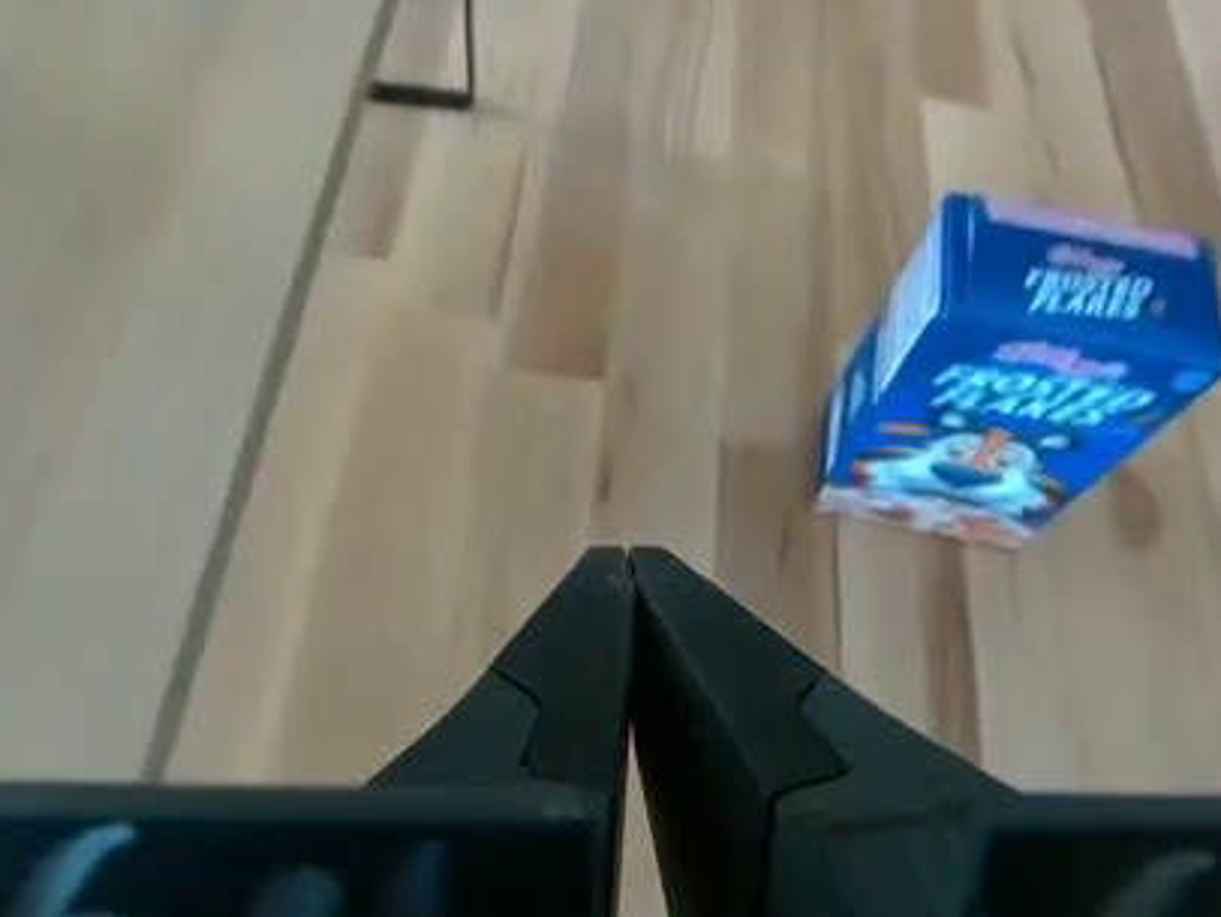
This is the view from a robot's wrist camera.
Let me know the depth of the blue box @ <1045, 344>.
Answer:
0.249 meters.
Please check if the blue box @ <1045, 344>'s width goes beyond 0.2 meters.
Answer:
no
